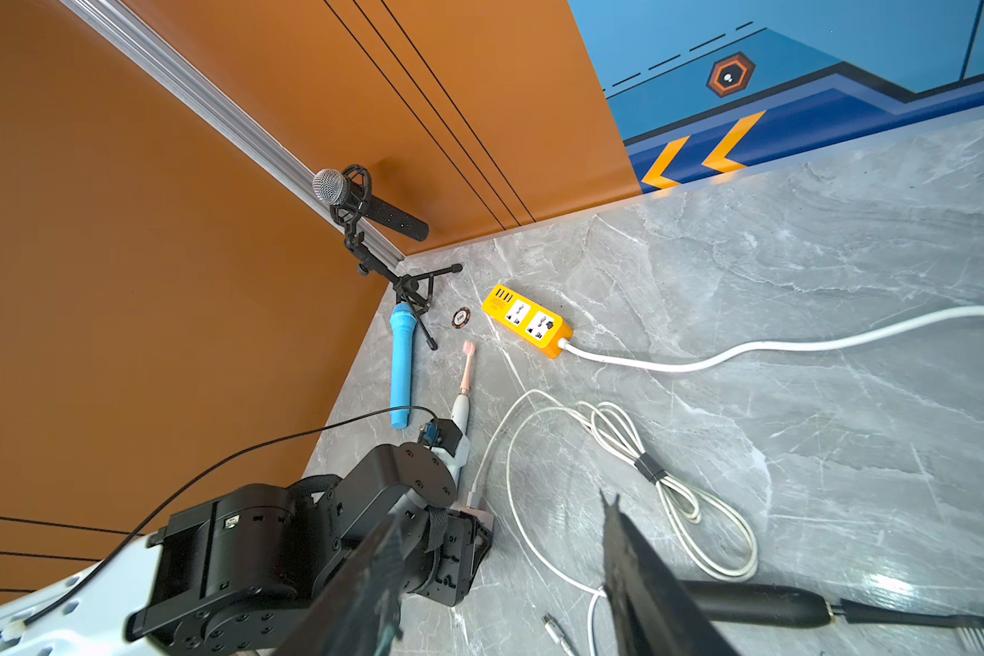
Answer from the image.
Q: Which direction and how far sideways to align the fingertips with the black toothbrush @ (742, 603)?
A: right by 17.8 cm
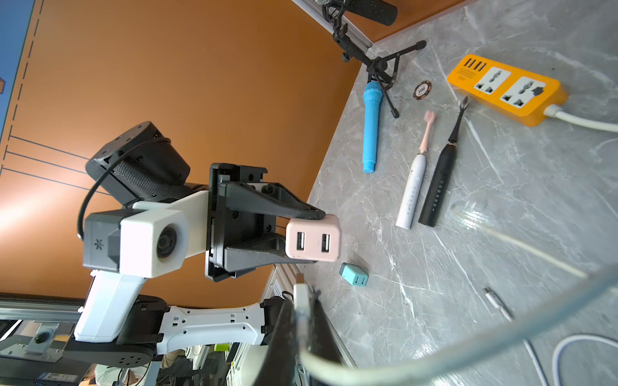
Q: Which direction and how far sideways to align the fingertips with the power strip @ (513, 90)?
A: right by 29.4 cm
